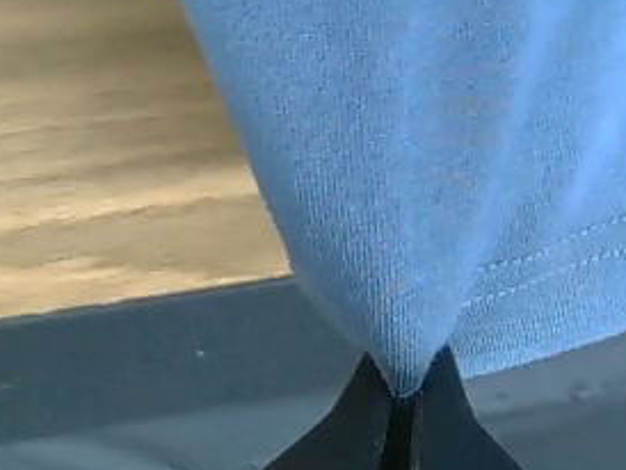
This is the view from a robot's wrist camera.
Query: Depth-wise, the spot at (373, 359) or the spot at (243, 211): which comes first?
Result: The spot at (373, 359).
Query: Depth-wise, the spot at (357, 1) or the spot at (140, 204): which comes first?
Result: The spot at (357, 1).
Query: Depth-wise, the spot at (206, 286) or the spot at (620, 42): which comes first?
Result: The spot at (620, 42).
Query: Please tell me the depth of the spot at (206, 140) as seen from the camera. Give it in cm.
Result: 18.3 cm.
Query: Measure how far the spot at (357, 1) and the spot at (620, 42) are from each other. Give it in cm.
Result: 5.7 cm.
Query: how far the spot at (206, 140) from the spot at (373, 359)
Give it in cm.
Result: 6.9 cm.
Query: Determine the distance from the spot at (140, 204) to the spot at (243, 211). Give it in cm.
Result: 2.1 cm.
